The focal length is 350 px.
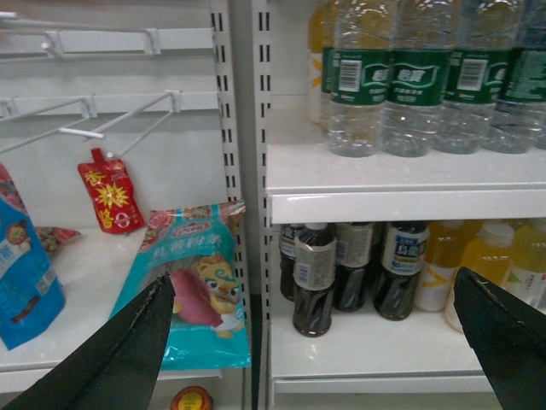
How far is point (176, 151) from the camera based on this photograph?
2.218 ft

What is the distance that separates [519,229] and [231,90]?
1.748 feet

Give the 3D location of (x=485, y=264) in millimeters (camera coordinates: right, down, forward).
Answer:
(291, 71, 485)

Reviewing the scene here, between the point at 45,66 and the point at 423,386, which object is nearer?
the point at 423,386

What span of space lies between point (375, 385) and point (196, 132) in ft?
1.737

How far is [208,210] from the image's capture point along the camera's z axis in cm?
71.9

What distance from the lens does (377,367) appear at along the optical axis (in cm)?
50.4

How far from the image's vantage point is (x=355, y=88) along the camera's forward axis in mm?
371

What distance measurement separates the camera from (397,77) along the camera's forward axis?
1.238ft

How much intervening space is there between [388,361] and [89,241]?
604mm

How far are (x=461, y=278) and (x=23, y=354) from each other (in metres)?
0.567

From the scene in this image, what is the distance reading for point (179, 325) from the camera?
0.450 meters

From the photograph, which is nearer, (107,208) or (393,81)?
(393,81)

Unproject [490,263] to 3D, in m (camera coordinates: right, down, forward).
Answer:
(0.296, 0.069, 0.481)

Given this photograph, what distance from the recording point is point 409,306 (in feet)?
1.852

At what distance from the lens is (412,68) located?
1.191ft

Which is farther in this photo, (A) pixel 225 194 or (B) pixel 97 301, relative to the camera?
(A) pixel 225 194

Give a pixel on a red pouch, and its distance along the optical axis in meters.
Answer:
(112, 192), 0.685 meters
